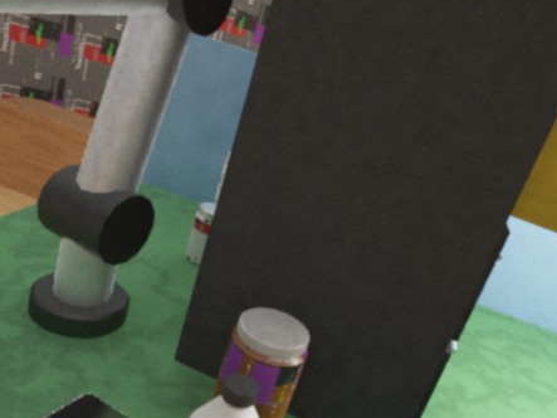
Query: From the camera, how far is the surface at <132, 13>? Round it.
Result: 24 inches
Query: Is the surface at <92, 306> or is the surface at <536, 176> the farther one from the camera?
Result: the surface at <92, 306>
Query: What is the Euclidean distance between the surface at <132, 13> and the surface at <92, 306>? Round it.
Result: 15 inches
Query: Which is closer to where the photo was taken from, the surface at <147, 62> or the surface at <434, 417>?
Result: the surface at <147, 62>
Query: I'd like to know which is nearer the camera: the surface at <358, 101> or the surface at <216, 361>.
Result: the surface at <358, 101>
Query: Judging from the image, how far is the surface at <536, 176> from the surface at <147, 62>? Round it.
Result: 18 inches
